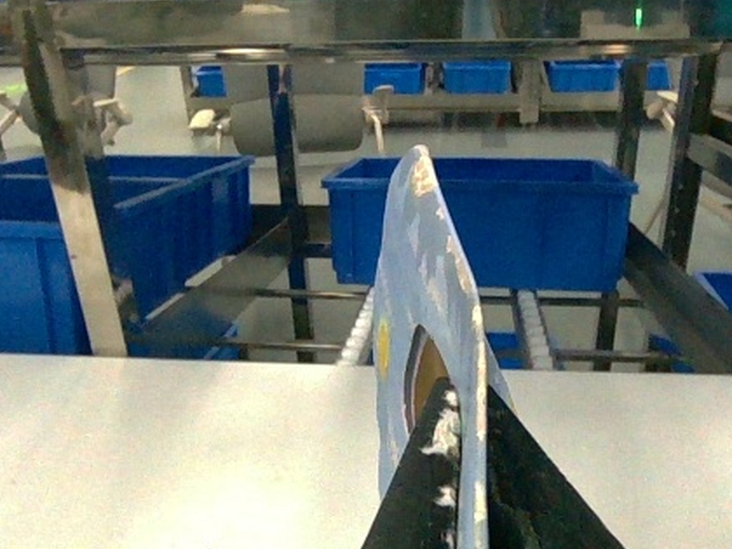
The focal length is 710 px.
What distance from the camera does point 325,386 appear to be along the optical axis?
68.4 centimetres

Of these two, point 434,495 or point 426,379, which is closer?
point 434,495

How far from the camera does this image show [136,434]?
2.086 ft

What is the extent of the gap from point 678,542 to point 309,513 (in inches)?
10.49

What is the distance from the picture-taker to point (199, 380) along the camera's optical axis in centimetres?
70.3

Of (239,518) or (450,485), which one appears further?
(239,518)

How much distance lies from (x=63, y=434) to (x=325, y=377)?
0.239 m

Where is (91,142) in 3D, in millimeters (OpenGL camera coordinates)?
(-253, 123, -654)

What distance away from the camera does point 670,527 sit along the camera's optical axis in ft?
1.645

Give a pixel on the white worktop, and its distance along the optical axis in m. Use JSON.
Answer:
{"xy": [84, 492], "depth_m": 0.575}

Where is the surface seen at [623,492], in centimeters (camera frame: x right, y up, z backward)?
(19.7, -16.7, -53.6)

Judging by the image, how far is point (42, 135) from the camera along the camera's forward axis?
24.91 inches

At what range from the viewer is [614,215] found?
3.376 feet

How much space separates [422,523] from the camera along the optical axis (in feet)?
0.232

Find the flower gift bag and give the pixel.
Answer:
[431, 335]

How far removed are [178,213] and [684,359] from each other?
0.750 metres

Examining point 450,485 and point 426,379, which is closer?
point 450,485

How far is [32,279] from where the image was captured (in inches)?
31.34
